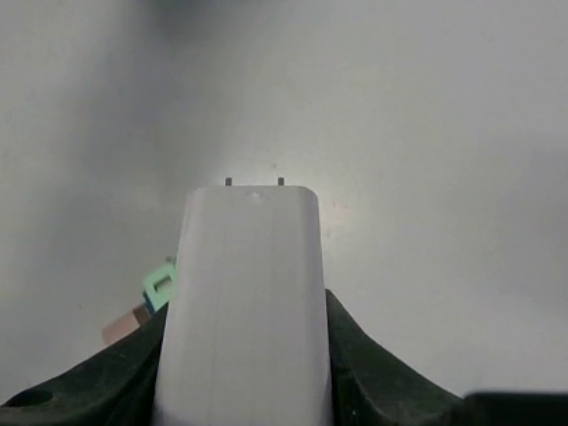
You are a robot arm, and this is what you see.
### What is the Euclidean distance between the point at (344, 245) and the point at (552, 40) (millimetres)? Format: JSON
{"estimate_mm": 212}

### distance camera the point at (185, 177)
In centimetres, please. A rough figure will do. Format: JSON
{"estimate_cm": 45}

